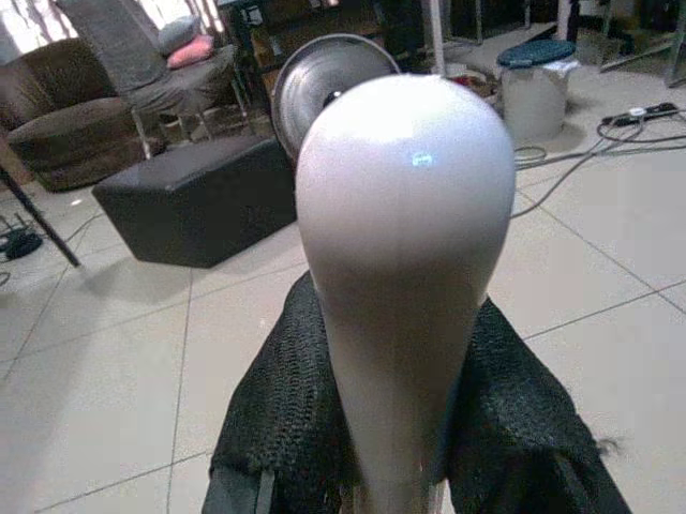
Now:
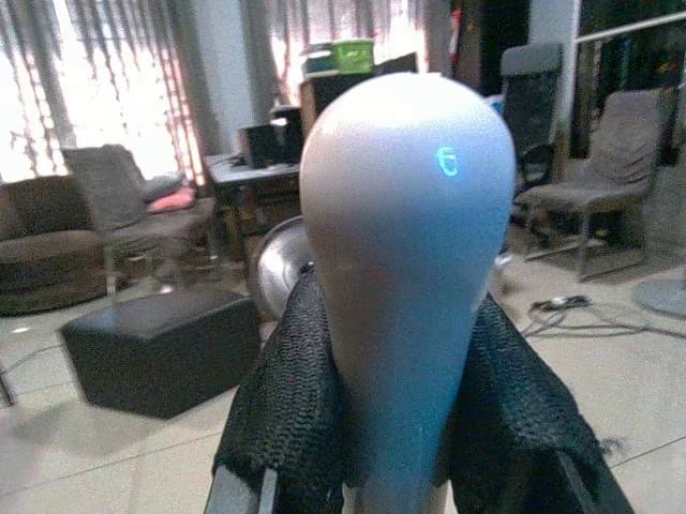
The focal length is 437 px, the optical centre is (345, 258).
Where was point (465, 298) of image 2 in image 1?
on the gripper
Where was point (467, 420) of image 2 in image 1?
on the gripper
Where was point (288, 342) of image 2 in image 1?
on the gripper
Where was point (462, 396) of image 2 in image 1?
on the gripper
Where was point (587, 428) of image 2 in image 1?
on the gripper
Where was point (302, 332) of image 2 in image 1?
on the gripper
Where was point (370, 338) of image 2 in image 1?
on the gripper
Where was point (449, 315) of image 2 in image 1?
on the gripper
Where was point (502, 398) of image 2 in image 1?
on the gripper
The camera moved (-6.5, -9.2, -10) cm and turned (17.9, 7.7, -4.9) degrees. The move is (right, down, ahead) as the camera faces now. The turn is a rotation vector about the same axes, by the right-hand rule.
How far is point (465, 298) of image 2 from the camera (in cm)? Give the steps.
Same point in image 1: it moves with the camera, so can't triangulate
Depth ~ 5.8 cm
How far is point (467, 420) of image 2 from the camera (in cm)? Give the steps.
Same point in image 1: it moves with the camera, so can't triangulate
Depth ~ 6.8 cm
